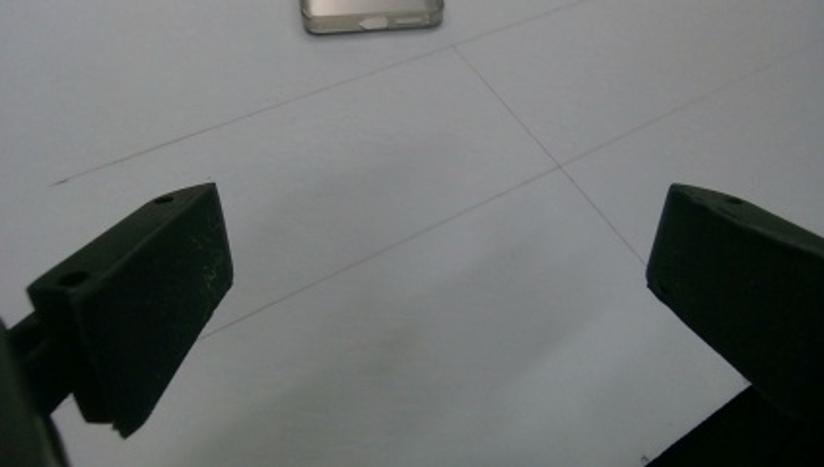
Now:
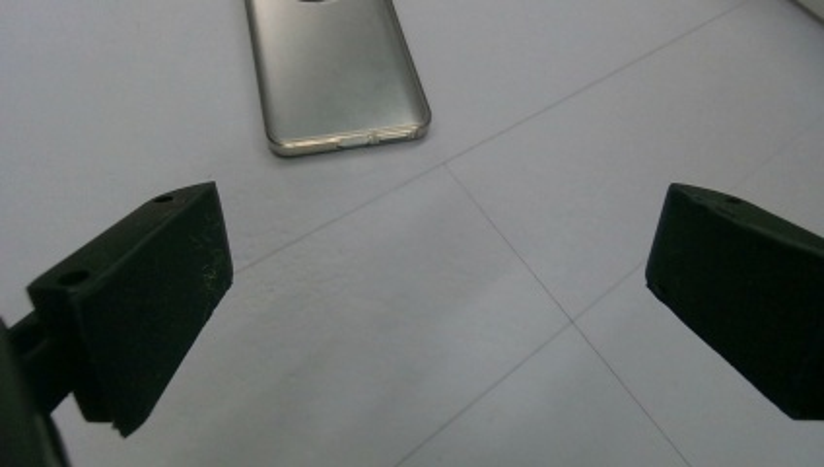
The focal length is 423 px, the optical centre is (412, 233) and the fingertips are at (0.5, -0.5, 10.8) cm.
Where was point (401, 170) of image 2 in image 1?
[416, 50]
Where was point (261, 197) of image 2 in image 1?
[293, 61]
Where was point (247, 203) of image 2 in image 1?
[283, 72]
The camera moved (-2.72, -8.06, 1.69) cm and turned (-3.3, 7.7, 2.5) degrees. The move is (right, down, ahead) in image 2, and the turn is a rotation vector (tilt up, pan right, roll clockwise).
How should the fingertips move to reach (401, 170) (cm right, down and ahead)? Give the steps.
Same point in image 1: (416, 50)
Lens distortion: small
Corrected for the turn = (416, 50) rotated by (3.3, -7.7, -2.5) degrees = (349, 20)
Disparity in y = 20 - 170 = -150 px
Pixels from centre = 20 - 233 = -213 px
Depth = (focal length · move down - pixels from centre · move ahead) / disparity = (423 · (-8.06) - (-213) · 1.69) / (-150) = (-3409.38 - (-359.97)) / (-150) = -3049.41 / (-150) = 20.3 cm
Right of the camera = (x - centre x) · depth / focal length = (401 - 412) · 20.3 / 423 = -0.5 cm
Down from the camera = (y - centre y) · depth / focal length = (170 - 233) · 20.3 / 423 = -3.0 cm
Offset = (right, down, depth) - fingertips = (-0.5, -3.0, 20.3) - (0.5, -0.5, 10.8) = (-1.0, -2.5, 9.5) cm
Is that point where the fingertips would close? no
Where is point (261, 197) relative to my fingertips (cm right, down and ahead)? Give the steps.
Same point in image 1: (293, 61)
Lens distortion: small
Corrected for the turn = (293, 61) rotated by (3.3, -7.7, -2.5) degrees = (216, 29)
Disparity in y = 29 - 197 = -168 px
Pixels from centre = 29 - 233 = -204 px
Depth = (focal length · move down - pixels from centre · move ahead) / disparity = (423 · (-8.06) - (-204) · 1.69) / (-168) = (-3409.38 - (-344.76)) / (-168) = -3064.62 / (-168) = 18.2 cm
Right of the camera = (x - centre x) · depth / focal length = (261 - 412) · 18.2 / 423 = -6.5 cm
Down from the camera = (y - centre y) · depth / focal length = (197 - 233) · 18.2 / 423 = -1.5 cm
Offset = (right, down, depth) - fingertips = (-6.5, -1.5, 18.2) - (0.5, -0.5, 10.8) = (-7.0, -1.0, 7.4) cm
Is that point where the fingertips would close? no
